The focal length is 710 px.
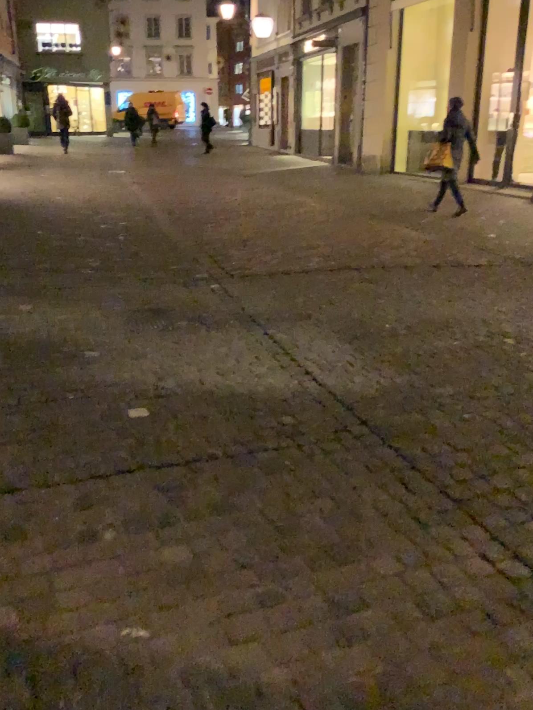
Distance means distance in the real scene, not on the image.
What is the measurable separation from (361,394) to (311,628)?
1700mm

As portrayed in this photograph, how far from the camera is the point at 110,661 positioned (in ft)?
5.71

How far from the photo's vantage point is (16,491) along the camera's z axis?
8.32 ft

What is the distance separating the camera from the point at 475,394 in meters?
3.44

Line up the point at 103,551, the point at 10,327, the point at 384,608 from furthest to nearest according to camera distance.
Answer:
the point at 10,327
the point at 103,551
the point at 384,608

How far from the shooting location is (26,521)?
235 cm

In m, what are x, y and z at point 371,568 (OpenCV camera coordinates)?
(0.32, 0.65, 2.14)

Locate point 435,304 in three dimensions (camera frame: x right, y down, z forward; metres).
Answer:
(1.18, -0.35, 4.93)

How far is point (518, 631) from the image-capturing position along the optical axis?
1875 millimetres

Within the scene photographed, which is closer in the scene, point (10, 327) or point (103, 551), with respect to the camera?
point (103, 551)

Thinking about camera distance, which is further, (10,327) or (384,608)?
(10,327)

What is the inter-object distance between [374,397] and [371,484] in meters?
0.84

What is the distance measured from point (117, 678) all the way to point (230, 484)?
1.01 metres

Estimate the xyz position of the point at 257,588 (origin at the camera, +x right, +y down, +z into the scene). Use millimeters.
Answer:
(-26, 670, 2026)

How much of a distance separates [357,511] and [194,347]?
74.9 inches

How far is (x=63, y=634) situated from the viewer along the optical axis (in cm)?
183

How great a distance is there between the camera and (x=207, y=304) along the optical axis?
4949 millimetres

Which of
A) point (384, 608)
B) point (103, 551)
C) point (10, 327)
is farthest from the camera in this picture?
point (10, 327)

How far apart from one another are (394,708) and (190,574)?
2.35 ft

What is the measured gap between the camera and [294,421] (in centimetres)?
316

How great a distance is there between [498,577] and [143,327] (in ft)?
9.49

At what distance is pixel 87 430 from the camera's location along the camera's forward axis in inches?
119
